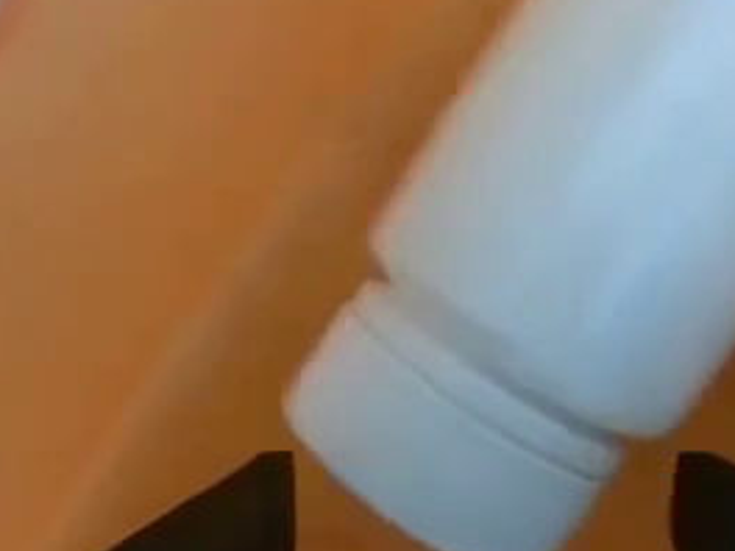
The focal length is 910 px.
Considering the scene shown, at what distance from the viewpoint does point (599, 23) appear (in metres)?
0.093

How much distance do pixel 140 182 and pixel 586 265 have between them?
0.077 m

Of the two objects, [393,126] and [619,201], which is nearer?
[619,201]

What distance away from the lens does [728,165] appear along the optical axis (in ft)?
0.287

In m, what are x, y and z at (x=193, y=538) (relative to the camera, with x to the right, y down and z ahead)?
(-0.015, 0.023, 0.079)

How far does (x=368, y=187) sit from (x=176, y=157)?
30mm

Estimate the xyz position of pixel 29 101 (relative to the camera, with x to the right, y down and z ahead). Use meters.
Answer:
(-0.053, -0.027, 0.144)

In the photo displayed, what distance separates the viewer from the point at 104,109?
14.1 cm

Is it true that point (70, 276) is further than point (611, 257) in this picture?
Yes

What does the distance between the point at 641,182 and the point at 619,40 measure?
0.015 m

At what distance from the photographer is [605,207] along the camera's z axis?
0.089 m

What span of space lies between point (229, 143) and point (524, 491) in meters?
0.072

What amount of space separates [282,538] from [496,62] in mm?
57

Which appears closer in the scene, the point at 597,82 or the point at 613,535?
the point at 597,82

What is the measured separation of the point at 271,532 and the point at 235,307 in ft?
0.176

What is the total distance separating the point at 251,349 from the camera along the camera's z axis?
13.6 cm

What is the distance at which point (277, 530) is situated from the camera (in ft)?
0.300

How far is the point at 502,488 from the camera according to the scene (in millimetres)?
93

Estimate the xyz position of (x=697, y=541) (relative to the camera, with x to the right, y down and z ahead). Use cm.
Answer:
(3.6, 2.9, 9.6)

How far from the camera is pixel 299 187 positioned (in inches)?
5.32

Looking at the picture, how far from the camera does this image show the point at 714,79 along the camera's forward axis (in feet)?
0.286
